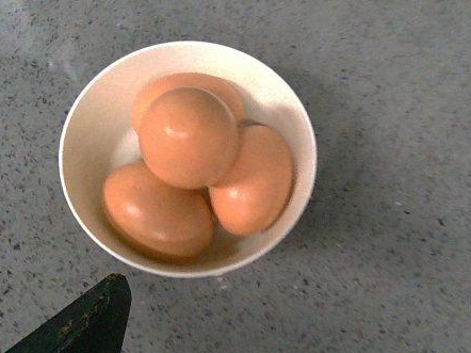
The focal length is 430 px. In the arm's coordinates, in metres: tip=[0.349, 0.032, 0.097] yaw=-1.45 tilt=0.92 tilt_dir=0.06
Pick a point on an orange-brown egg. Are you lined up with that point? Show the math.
Orange-brown egg: pixel (161, 219)
Where the gripper would land, going straight down: (255, 330)
Gap right in the image: about -0.046 m
Gap up in the image: about 0.044 m
Image right, in the arm's axes = (cos(yaw), sin(yaw)) = (cos(-1.45), sin(-1.45)) = (0.121, -0.993)
Image up, in the arm's axes = (-sin(yaw), cos(yaw)) = (0.993, 0.121)
Move = gap right * image right + gap up * image up = -0.046 * (0.121, -0.993) + 0.044 * (0.993, 0.121) = (0.038, 0.051) m
Target = tip + move = (0.349, 0.032) + (0.038, 0.051) = (0.387, 0.083) m
Distance to move = sqrt(0.038^2 + 0.051^2) = 0.064 m
Lined up (within 0.02 m)? 0.064 >= 0.02, so no
